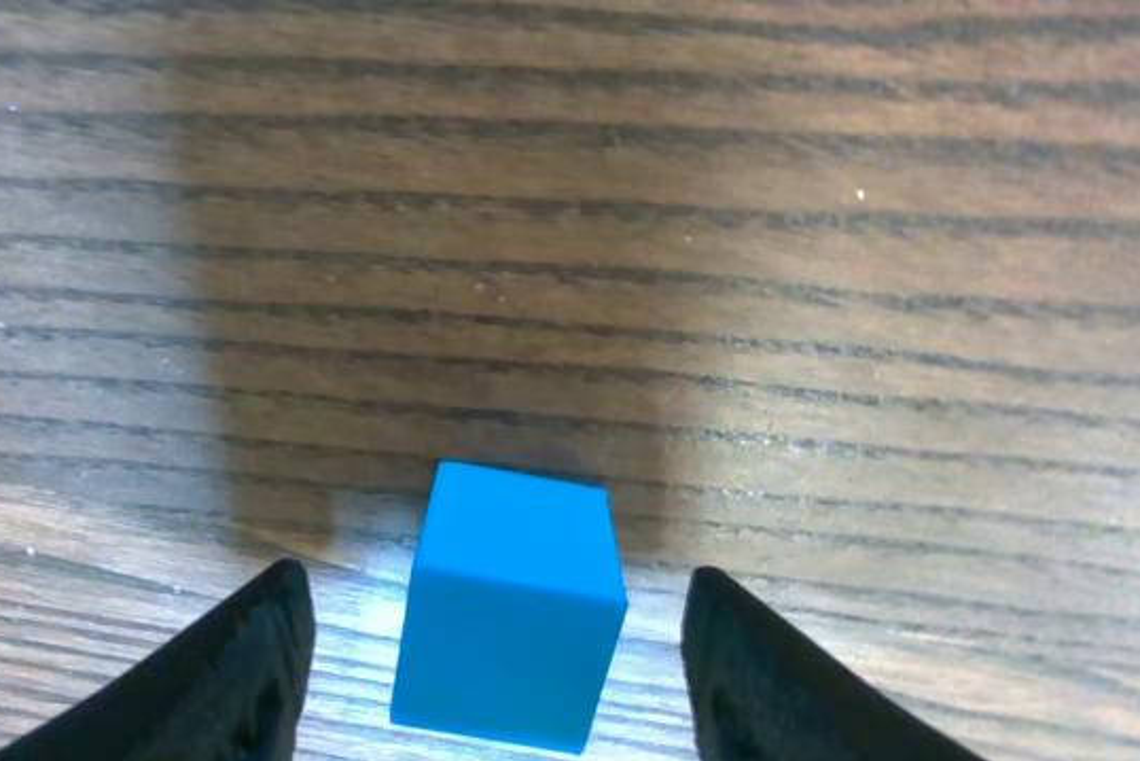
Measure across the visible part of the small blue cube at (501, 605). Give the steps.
Real size ≈ 2.6 cm
Edges: (409, 589), (619, 627)
Apparent size = sqrt((619 - 409)^2 + (627 - 589)^2) = 213 px
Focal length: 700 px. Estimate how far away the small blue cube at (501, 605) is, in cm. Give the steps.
Depth = focal length * real size / apparent size = 700 * 2.6 / 213 = 8.5 cm
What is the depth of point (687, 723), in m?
0.121
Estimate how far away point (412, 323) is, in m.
0.098
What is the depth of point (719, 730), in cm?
9.2
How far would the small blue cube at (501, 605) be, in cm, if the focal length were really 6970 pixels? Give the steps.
Depth = focal length * real size / apparent size = 6970 * 2.6 / 213 = 85.1 cm
